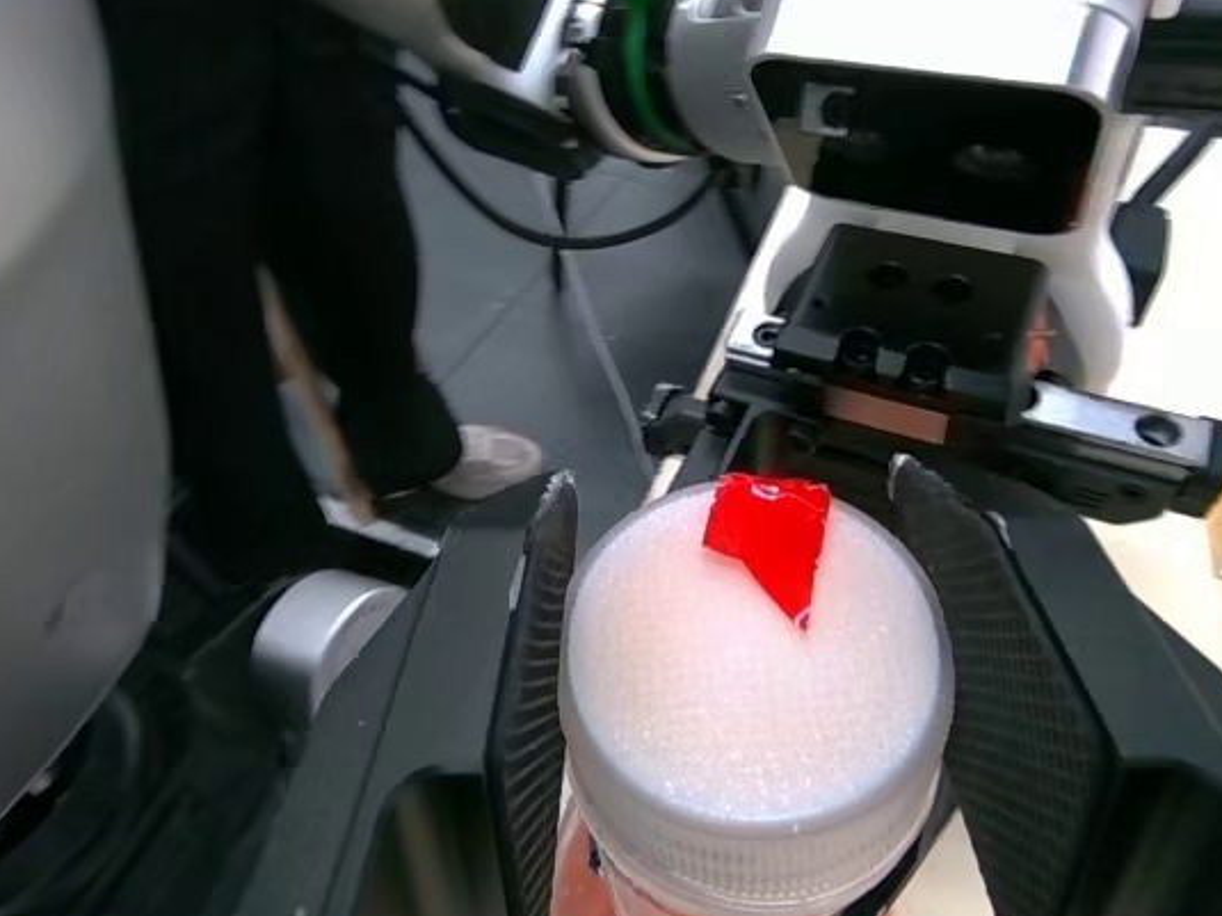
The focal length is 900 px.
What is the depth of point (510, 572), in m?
0.078
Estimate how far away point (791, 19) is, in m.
0.100
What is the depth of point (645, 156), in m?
0.313
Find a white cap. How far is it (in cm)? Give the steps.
Position in the image: (754, 690)
Opposite edges: (560, 683), (944, 735)
Span in the image = sqrt((944 - 560)**2 + (735 - 683)**2) = 388 px
Actual span ~ 3.5 cm
Depth = focal length * actual span / span in the image = 900 * 3.5 / 388 = 8.1 cm
